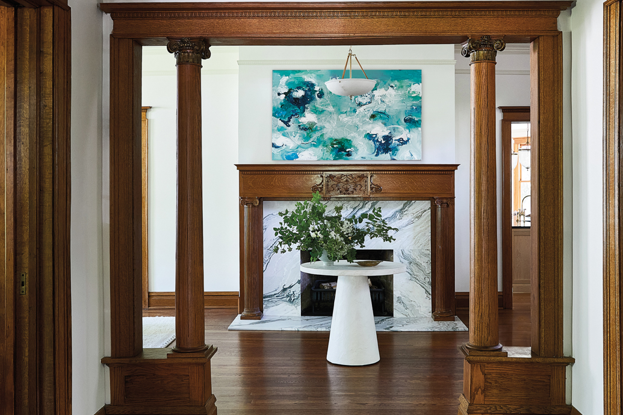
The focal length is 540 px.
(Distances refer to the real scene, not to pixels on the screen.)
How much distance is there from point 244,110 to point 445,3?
3650 mm

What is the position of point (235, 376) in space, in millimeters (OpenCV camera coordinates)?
(-586, 1310, 4157)

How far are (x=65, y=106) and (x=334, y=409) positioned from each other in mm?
2362

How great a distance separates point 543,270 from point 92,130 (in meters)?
2.56

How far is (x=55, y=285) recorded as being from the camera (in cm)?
247

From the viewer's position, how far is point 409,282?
20.4 ft

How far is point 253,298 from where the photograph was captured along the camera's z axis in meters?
6.16

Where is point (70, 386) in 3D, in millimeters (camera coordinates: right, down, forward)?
(-1145, 852, 2568)

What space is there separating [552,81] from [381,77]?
136 inches

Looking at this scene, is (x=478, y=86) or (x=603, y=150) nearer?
(x=603, y=150)

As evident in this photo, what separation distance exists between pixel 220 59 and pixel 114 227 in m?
4.29

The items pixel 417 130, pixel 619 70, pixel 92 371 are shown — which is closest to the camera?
pixel 619 70

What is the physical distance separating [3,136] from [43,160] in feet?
0.62

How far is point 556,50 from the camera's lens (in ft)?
9.68

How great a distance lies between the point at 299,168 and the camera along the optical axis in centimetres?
613

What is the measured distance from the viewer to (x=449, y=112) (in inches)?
244

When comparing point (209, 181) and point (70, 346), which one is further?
point (209, 181)

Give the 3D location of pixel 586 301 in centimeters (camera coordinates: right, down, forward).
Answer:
(143, 49, 274)

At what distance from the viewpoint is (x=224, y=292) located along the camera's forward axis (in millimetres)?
6860

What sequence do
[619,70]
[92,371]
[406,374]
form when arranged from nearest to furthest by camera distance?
[619,70], [92,371], [406,374]

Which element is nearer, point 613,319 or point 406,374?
point 613,319

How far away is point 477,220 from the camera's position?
9.89 feet

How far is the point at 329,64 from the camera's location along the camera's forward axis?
20.6 feet
